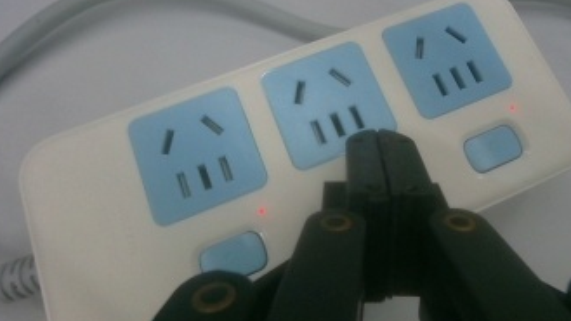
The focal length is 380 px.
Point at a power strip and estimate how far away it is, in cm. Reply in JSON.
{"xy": [308, 157], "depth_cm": 11.4}
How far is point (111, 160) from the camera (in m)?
0.111
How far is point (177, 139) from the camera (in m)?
0.114
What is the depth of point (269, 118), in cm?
11.7
